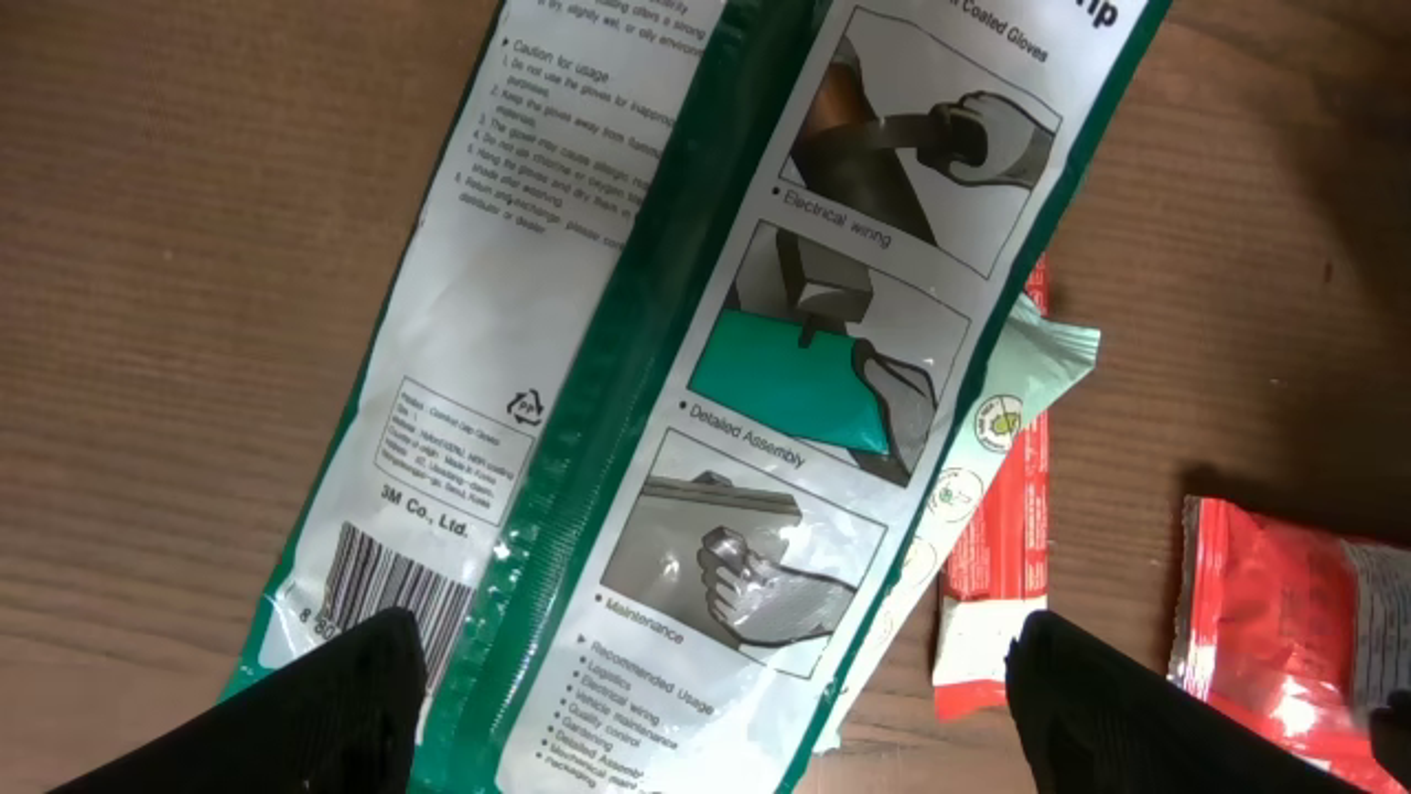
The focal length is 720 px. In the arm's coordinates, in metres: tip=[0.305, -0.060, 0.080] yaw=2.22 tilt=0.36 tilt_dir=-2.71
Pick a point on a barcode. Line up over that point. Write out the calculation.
Barcode: at (375, 583)
Where the gripper would land: (684, 528)
Error right in the picture ≈ -0.072 m
Error up in the picture ≈ -0.017 m
Picture right, in the arm's axes = (cos(yaw), sin(yaw)) = (cos(2.22), sin(2.22)) = (-0.605, 0.797)
Picture up, in the arm's axes = (-sin(yaw), cos(yaw)) = (-0.797, -0.605)
Move = error right × picture right + error up × picture up = -0.072 × (-0.605, 0.797) + (-0.017) × (-0.797, -0.605) = (0.057, -0.047) m
Goal = tip + move = (0.305, -0.060) + (0.057, -0.047) = (0.362, -0.107) m
Distance to move = √(0.057² + (-0.047)²) = 0.074 m
Lined up already (within 0.02 m)? 0.074 ≥ 0.02, so no
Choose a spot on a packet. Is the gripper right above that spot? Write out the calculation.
Packet: at (1290, 649)
Where the gripper would land: (684, 528)
Error right in the picture ≈ 0.151 m
Error up in the picture ≈ -0.036 m
Picture right, in the arm's axes = (cos(yaw), sin(yaw)) = (cos(2.22), sin(2.22)) = (-0.605, 0.797)
Picture up, in the arm's axes = (-sin(yaw), cos(yaw)) = (-0.797, -0.605)
Move = error right × picture right + error up × picture up = 0.151 × (-0.605, 0.797) + (-0.036) × (-0.797, -0.605) = (-0.063, 0.142) m
Goal = tip + move = (0.305, -0.060) + (-0.063, 0.142) = (0.242, 0.082) m
Distance to move = √((-0.063)² + 0.142²) = 0.155 m
Lined up (within 0.02 m)? 0.155 ≥ 0.02, so no
